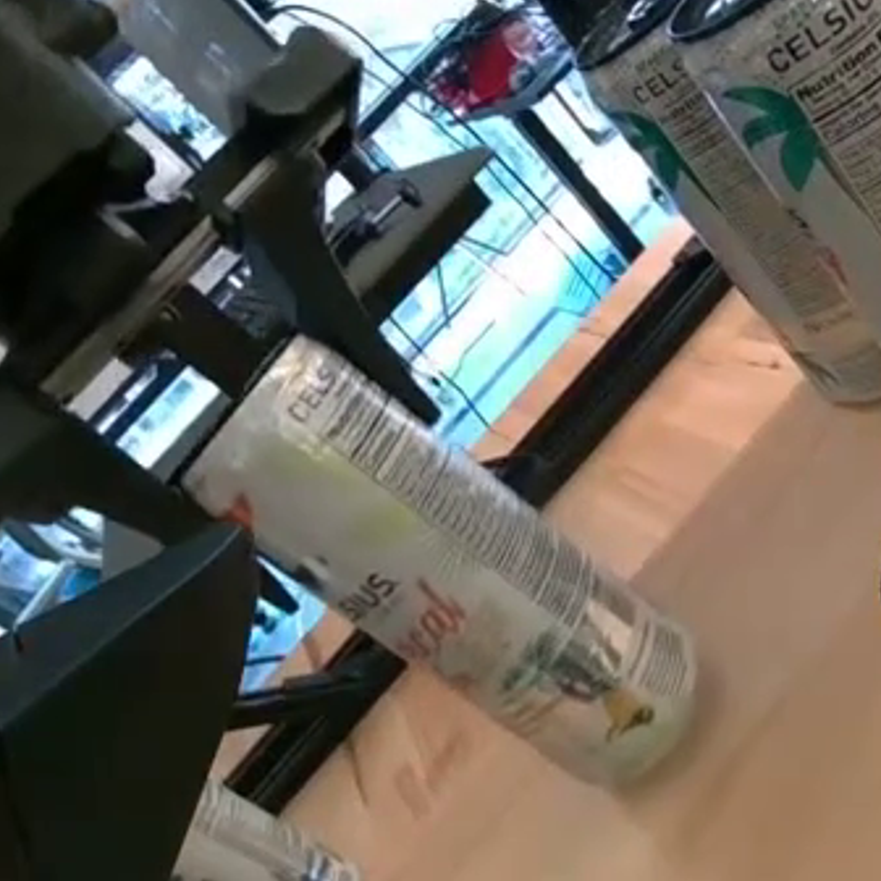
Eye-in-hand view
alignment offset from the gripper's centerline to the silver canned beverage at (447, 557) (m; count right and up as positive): -0.028, -0.062
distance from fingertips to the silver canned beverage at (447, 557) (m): 0.125
